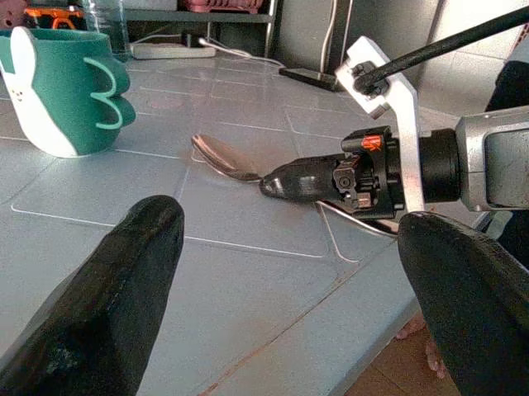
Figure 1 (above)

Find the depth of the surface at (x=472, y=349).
roughly 2.7 inches

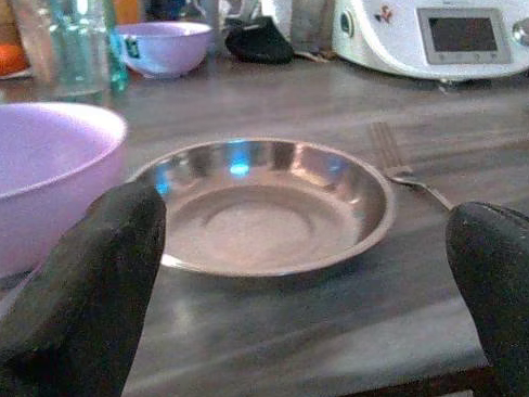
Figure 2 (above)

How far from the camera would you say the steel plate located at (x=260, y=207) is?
roughly 11.3 inches

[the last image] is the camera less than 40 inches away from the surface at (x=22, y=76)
yes

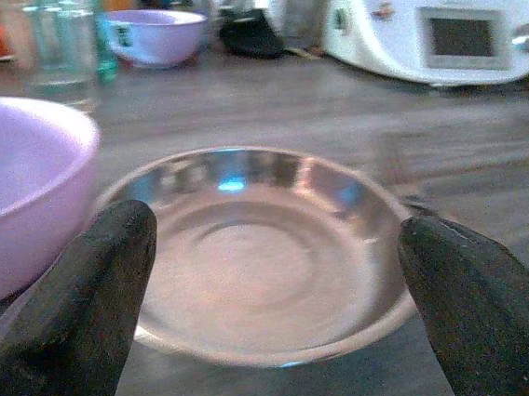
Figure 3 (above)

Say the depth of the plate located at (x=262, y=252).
roughly 8.1 inches

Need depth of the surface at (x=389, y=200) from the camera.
roughly 8.3 inches

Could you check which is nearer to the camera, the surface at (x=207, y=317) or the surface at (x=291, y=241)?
the surface at (x=207, y=317)

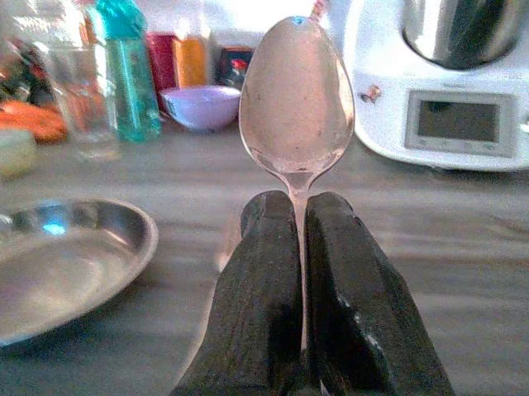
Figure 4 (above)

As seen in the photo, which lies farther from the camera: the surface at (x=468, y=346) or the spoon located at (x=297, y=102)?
the surface at (x=468, y=346)

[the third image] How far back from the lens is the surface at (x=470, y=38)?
roughly 19.2 inches

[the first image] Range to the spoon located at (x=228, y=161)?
roughly 11.0 inches

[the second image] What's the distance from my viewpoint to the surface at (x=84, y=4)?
roughly 16.9 inches

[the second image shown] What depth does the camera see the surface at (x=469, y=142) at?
roughly 15.6 inches

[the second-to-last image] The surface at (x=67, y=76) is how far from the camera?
roughly 13.6 inches

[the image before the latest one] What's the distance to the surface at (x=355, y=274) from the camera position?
roughly 7.5 inches

